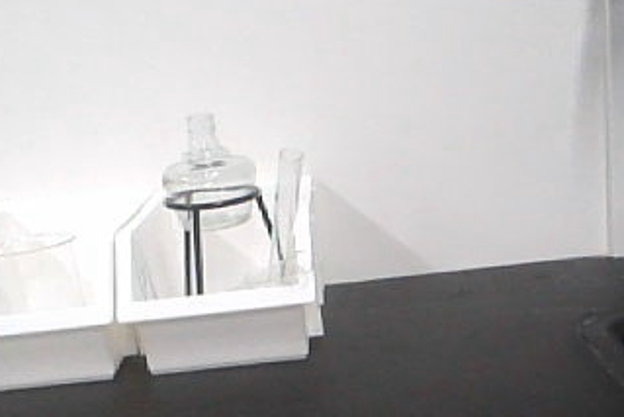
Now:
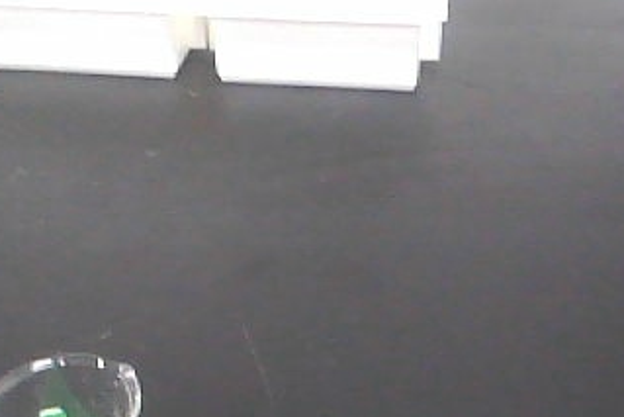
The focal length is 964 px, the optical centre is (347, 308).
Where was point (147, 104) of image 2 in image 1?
[93, 400]
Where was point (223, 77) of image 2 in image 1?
[154, 372]
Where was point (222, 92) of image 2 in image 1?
[153, 383]
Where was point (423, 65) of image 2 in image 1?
[311, 340]
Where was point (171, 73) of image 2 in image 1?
[110, 376]
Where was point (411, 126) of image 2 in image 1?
[307, 381]
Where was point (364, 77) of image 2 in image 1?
[266, 354]
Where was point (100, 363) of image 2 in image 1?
out of view
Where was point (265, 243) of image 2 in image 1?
out of view
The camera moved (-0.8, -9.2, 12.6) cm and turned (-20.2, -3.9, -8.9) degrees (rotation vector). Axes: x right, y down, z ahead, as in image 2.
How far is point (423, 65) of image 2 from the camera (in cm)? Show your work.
Same point in image 1: (311, 340)
Lens distortion: small
Without the rotation = (311, 340) rotated by (20.2, 3.9, 8.9) degrees = (400, -11)
Parallax in y = -11 - 65 = -76 px
Pixels from centre = -11 - 308 = -319 px
Depth = (focal length * move down - pixels from centre * move ahead) / parallax = (964 * (-9.2) - (-319) * 12.6) / (-76) = (-8868.8 - (-4019.4)) / (-76) = -4849.4 / (-76) = 63.8 cm
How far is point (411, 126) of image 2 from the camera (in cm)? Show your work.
Same point in image 1: (307, 381)
Lens distortion: small
Without the rotation = (307, 381) rotated by (20.2, 3.9, 8.9) degrees = (389, 33)
Parallax in y = 33 - 126 = -93 px
Pixels from centre = 33 - 308 = -275 px
Depth = (focal length * move down - pixels from centre * move ahead) / parallax = (964 * (-9.2) - (-275) * 12.6) / (-93) = (-8868.8 - (-3465)) / (-93) = -5403.8 / (-93) = 58.1 cm
